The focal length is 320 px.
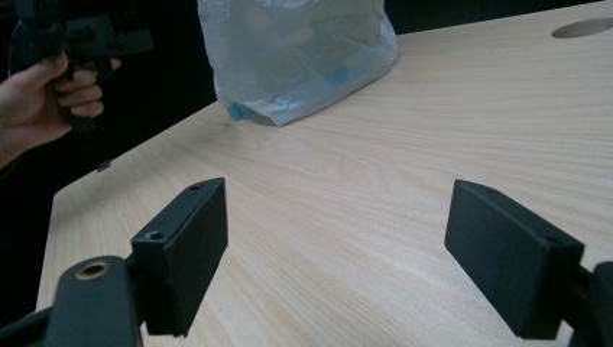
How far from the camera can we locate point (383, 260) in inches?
6.48

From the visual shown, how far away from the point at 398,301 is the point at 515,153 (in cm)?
12.4

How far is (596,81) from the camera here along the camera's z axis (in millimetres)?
225

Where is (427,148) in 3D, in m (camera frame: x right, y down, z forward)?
(0.090, -0.019, 0.234)

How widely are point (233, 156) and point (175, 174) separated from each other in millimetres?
84

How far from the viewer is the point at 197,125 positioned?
0.551 m

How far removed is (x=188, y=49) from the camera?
113.4 centimetres

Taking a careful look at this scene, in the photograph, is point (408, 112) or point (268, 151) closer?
point (408, 112)

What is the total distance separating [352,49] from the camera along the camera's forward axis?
378 mm

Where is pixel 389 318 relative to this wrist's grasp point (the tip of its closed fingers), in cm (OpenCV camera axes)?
(2.8, 5.7, 2.5)

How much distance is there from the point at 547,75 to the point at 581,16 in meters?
0.146

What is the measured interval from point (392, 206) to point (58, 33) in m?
0.344

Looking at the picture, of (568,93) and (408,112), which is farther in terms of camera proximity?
(408,112)

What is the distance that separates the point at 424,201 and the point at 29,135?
1.398ft

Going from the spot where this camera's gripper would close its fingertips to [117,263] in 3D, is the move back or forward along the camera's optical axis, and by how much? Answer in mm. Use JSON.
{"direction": "back", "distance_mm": 50}

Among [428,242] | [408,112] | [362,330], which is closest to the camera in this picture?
[362,330]

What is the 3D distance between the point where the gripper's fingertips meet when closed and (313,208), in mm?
114

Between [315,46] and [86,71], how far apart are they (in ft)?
0.861

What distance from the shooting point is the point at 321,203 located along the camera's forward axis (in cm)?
22.6

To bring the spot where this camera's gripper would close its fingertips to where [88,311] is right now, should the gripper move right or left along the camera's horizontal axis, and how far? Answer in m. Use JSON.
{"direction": "left", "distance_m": 0.043}

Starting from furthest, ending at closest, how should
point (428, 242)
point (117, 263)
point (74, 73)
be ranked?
point (74, 73) → point (428, 242) → point (117, 263)

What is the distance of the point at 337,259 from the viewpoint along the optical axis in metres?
0.177

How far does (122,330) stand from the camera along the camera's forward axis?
46 millimetres

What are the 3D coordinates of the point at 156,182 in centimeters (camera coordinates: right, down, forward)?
(-18.4, 1.2, 38.6)

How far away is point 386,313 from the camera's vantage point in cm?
14.0

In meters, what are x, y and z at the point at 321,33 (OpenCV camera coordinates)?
(0.018, -0.159, 0.359)

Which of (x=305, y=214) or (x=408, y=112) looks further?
(x=408, y=112)
